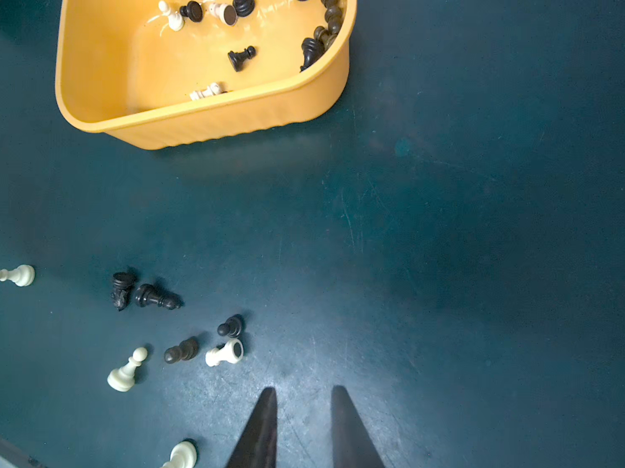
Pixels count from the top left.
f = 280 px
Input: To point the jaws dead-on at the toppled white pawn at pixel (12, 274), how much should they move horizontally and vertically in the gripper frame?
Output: left by 297 mm and down by 68 mm
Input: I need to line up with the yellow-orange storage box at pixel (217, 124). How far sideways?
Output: left by 63 mm
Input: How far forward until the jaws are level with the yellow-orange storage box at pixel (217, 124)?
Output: 176 mm
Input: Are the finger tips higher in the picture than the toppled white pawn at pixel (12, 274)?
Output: no
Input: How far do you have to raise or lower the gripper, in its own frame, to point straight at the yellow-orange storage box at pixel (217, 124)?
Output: up by 69 mm
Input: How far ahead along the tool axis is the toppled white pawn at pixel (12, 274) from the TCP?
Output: 185 mm
